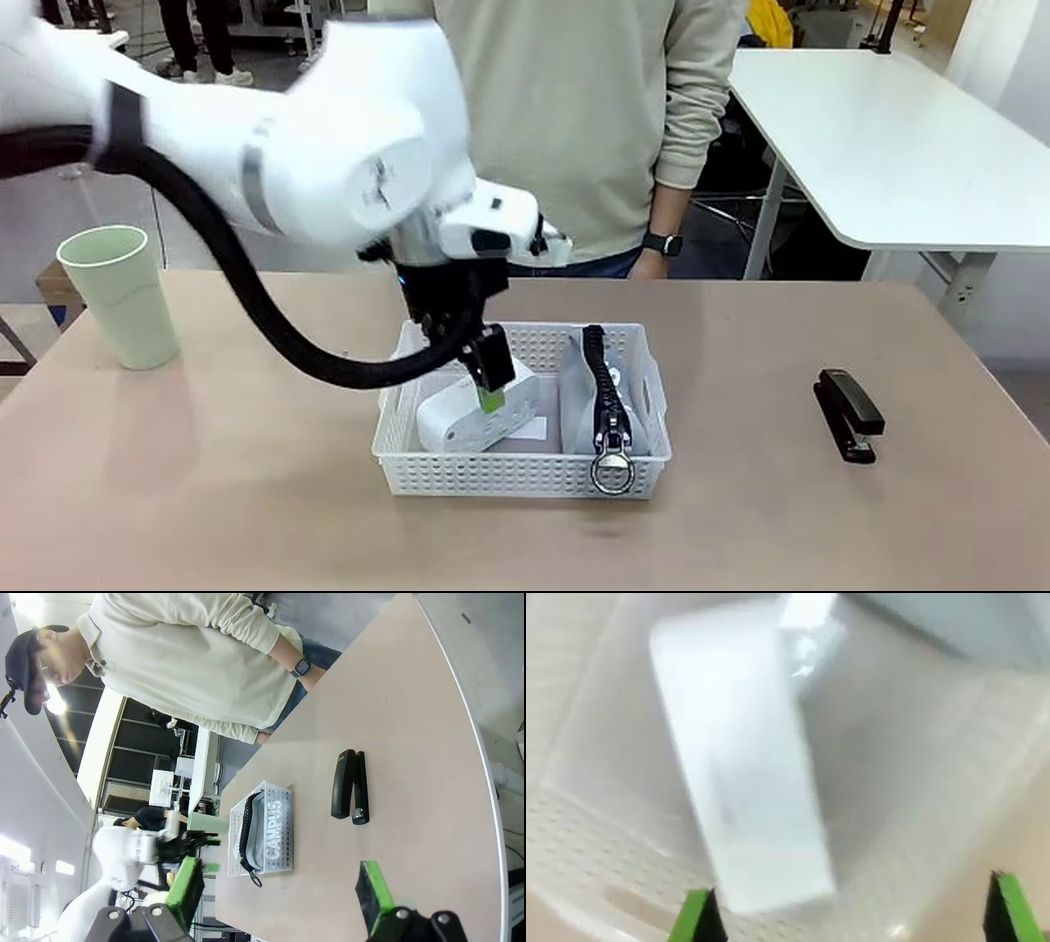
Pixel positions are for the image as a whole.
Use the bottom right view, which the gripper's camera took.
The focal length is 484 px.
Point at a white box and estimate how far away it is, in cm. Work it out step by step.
Position in the image: (748, 756)
Edges: (680, 771), (808, 747)
Size in the image = √((808 - 680)² + (771 - 747)²) = 130 px
Actual size ≈ 5.1 cm
Distance = focal length · actual size / size in the image = 484 · 5.1 / 130 = 19.0 cm
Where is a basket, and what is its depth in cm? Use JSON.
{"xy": [546, 821], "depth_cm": 22.7}
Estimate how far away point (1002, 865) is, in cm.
28.3
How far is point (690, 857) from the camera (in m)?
0.27
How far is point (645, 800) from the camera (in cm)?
25.9
